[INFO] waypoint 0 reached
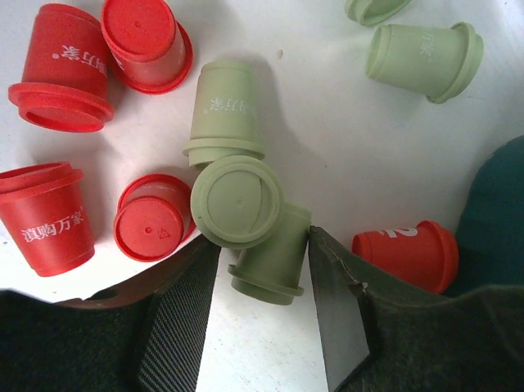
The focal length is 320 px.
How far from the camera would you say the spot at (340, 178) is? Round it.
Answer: 7 in
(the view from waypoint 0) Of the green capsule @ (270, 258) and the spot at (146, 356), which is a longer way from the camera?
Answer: the green capsule @ (270, 258)
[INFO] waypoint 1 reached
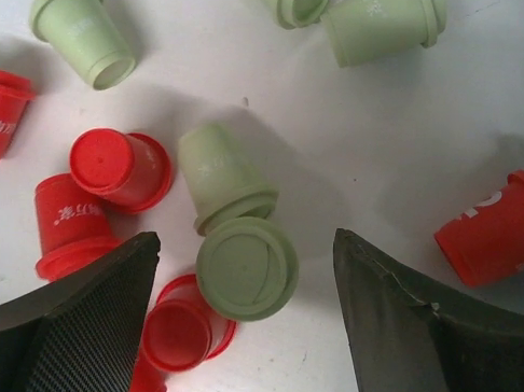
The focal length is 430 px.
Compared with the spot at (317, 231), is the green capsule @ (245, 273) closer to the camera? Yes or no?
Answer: yes
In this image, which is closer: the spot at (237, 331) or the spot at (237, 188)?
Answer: the spot at (237, 188)
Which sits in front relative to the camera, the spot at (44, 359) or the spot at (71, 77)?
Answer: the spot at (44, 359)
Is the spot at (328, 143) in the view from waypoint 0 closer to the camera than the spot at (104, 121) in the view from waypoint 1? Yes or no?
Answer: yes
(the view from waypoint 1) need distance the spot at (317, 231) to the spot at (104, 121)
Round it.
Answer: 4 in
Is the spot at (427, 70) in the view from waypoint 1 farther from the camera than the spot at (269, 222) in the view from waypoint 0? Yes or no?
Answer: yes
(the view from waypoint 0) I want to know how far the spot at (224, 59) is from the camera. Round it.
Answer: 6 in
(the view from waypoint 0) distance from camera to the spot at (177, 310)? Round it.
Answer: 3 in
